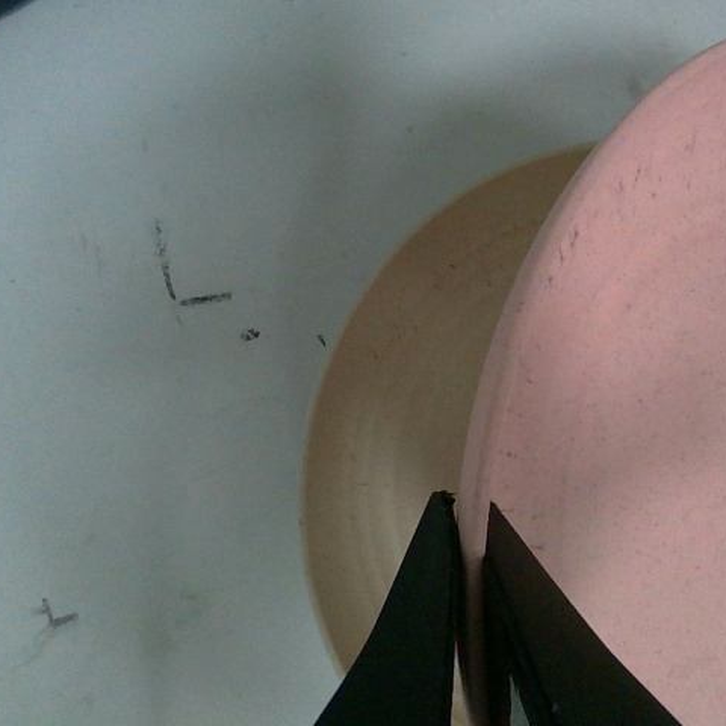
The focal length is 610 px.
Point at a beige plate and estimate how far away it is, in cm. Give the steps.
Location: (394, 439)
Edges: (316, 614), (486, 180)
Span in the image = sqrt((486 - 316)^2 + (614 - 180)^2) = 466 px
Real span ≈ 14.9 cm
Distance from the camera = focal length * real span / span in the image = 610 * 14.9 / 466 = 19.5 cm
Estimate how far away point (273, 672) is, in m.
0.19
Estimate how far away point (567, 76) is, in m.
0.22
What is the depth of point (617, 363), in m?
0.13
